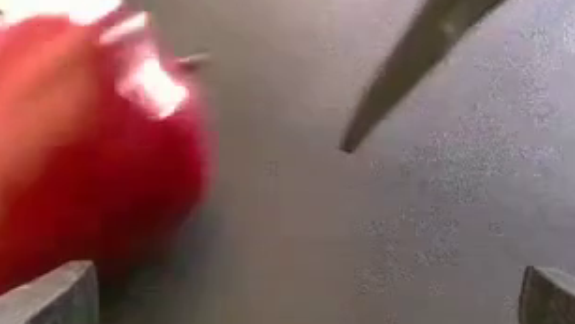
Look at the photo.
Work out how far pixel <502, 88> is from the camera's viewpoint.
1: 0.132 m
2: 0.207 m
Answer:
2
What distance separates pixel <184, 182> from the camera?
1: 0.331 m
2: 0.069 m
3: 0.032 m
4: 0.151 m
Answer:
4
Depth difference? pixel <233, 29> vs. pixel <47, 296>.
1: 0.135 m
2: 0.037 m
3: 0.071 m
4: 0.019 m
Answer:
1
